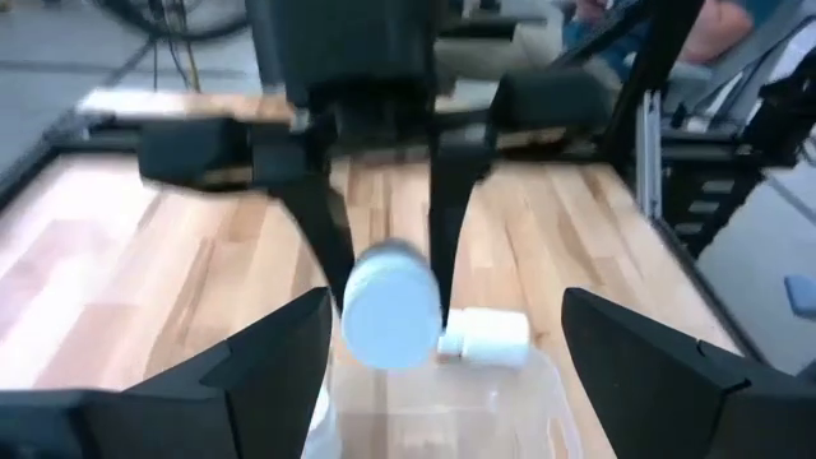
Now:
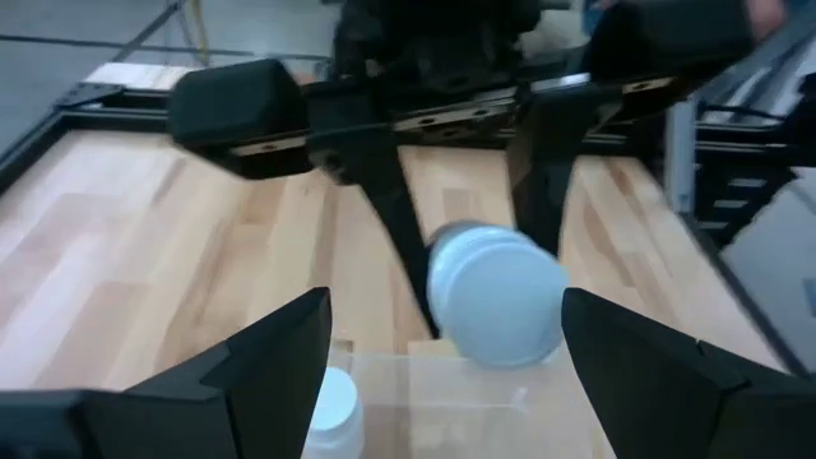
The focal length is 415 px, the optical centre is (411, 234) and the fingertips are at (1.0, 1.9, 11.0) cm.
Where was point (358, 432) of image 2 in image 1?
[333, 435]
